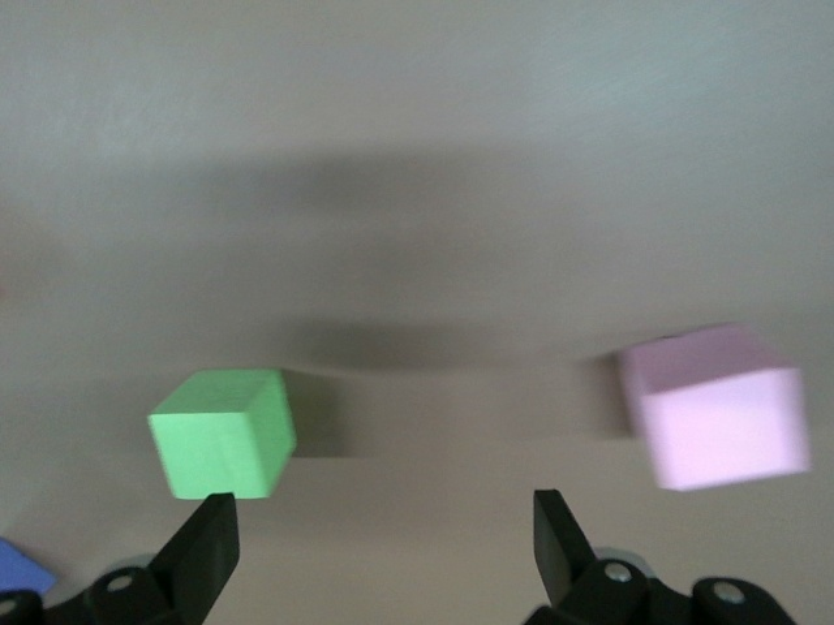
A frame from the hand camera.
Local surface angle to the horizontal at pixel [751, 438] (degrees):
2°
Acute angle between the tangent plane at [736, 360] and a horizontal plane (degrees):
86°
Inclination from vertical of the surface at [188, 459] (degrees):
86°
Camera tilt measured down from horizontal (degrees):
68°
